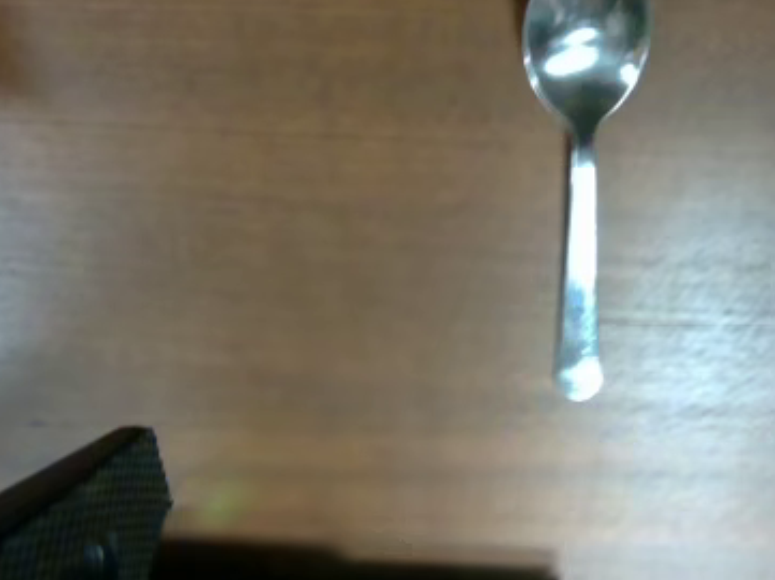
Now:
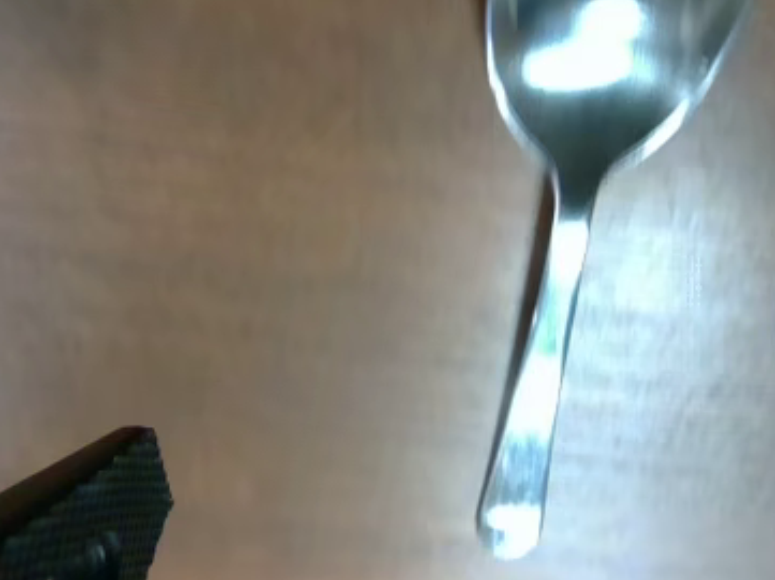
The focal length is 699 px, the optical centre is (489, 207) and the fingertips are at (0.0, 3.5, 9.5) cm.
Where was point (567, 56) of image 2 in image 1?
[566, 60]
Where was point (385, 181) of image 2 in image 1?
[481, 144]
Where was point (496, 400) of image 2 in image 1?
[557, 282]
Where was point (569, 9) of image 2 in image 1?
[561, 37]
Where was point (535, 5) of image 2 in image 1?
[546, 36]
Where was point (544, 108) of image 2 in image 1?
[560, 88]
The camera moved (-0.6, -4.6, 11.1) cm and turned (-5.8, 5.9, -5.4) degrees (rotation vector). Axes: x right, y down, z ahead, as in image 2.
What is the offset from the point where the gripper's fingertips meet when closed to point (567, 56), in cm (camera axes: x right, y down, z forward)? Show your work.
Match in image 1: (566, 60)
Lens distortion: small
With the camera's turn undone = (566, 60) rotated by (5.8, -5.9, 5.4) degrees = (512, -10)
Parallax in y = -10 − 56 = -66 px
Pixels from centre = -10 − 207 = -217 px
Depth = (focal length × move down − pixels from centre × move ahead) ÷ parallax = (699 × (-4.6) − (-217) × 11.1) ÷ (-66) = (-3215.4 − (-2408.7)) ÷ (-66) = -806.7 ÷ (-66) = 12.2 cm
Right of the camera = (x − centre x) × depth ÷ focal length = (567 − 489) × 12.2 ÷ 699 = 1.4 cm
Down from the camera = (y − centre y) × depth ÷ focal length = (56 − 207) × 12.2 ÷ 699 = -2.6 cm
From the fingertips = (right, down, depth) − fingertips = (1.4, -2.6, 12.2) − (0.0, 3.5, 9.5) = (1.4, -6.1, 2.7) cm
Would the fingertips close on that exact spot? no
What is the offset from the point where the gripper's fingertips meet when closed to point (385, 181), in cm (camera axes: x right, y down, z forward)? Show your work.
Match in image 1: (481, 144)
Lens distortion: small
With the camera's turn undone = (481, 144) rotated by (5.8, -5.9, 5.4) degrees = (418, 67)
Parallax in y = 67 − 181 = -114 px
Pixels from centre = 67 − 207 = -140 px
Depth = (focal length × move down − pixels from centre × move ahead) ÷ parallax = (699 × (-4.6) − (-140) × 11.1) ÷ (-114) = (-3215.4 − (-1554)) ÷ (-114) = -1661.4 ÷ (-114) = 14.6 cm
Right of the camera = (x − centre x) × depth ÷ focal length = (385 − 489) × 14.6 ÷ 699 = -2.2 cm
Down from the camera = (y − centre y) × depth ÷ focal length = (181 − 207) × 14.6 ÷ 699 = -0.5 cm
From the fingertips = (right, down, depth) − fingertips = (-2.2, -0.5, 14.6) − (0.0, 3.5, 9.5) = (-2.2, -4.0, 5.1) cm
Would the fingertips close on that exact spot? no
